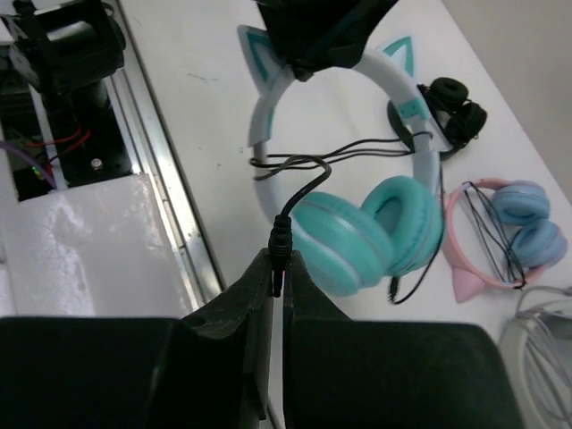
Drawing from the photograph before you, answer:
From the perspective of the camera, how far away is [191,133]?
45.8 centimetres

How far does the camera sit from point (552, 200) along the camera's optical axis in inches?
26.45

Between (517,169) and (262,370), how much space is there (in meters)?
0.747

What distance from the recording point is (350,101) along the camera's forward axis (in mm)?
579

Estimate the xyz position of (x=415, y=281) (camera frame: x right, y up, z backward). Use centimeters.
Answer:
(17.1, -9.8, -49.2)

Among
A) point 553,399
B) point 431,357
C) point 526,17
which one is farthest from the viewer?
point 526,17

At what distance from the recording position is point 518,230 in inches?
22.85

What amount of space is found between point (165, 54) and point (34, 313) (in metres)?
0.361

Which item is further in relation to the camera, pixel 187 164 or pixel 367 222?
pixel 187 164

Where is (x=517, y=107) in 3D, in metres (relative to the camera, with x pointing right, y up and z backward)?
(0.469, 0.219, -0.727)

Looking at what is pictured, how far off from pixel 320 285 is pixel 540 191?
0.469 m

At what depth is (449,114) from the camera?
23.53 inches

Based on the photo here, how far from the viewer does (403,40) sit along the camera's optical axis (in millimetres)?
307

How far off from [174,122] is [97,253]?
190mm

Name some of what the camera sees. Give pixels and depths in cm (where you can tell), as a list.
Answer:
- black plug (280, 239): 13.3 cm
- thin black cable (309, 187)

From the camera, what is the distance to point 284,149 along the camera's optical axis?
19.63 inches

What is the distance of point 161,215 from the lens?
40.3 cm

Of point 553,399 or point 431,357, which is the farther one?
point 553,399
